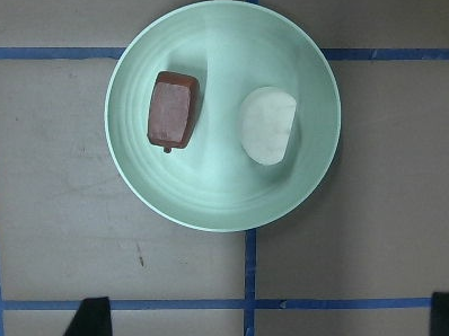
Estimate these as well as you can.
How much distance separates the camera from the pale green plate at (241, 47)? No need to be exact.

45 cm

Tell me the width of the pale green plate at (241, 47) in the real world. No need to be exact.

20 cm

